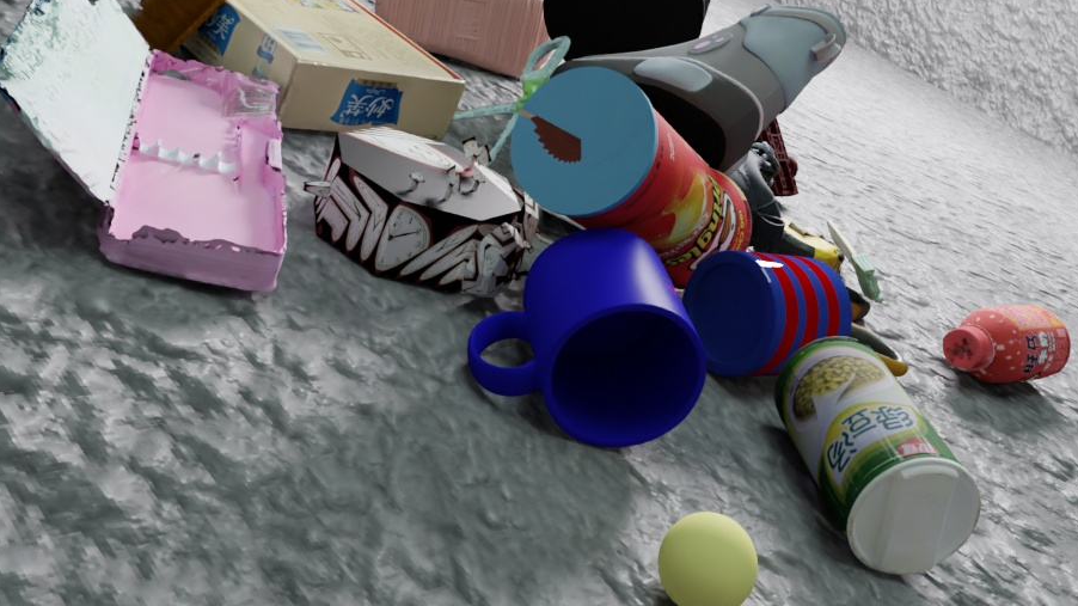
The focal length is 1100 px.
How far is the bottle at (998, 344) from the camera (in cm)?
84.9
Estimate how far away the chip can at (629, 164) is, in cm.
66.4
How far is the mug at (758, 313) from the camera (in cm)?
68.8
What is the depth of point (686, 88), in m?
0.82
